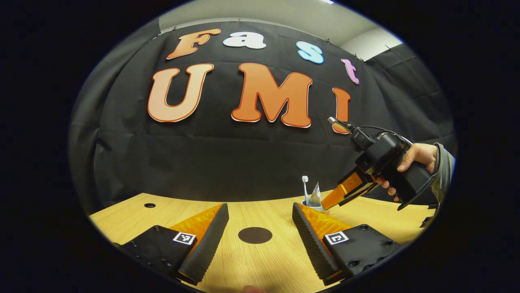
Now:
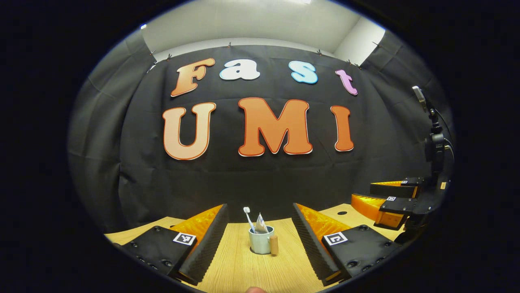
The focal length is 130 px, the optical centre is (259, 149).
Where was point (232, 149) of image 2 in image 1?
[225, 111]
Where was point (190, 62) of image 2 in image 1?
[194, 31]
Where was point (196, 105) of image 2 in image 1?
[192, 66]
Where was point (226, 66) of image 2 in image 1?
[231, 36]
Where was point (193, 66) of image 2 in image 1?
[197, 34]
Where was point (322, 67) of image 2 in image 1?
[329, 53]
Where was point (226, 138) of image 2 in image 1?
[219, 100]
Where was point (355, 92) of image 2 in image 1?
[357, 81]
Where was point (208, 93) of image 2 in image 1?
[207, 56]
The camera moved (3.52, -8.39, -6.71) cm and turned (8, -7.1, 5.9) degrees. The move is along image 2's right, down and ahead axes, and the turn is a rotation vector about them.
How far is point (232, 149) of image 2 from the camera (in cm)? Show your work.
In image 1: (225, 111)
Lens distortion: too large to triangulate
Depth by eye ≈ 58.7 cm
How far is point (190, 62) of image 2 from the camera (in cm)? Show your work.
In image 1: (194, 31)
Lens distortion: too large to triangulate
Depth by eye ≈ 63.9 cm
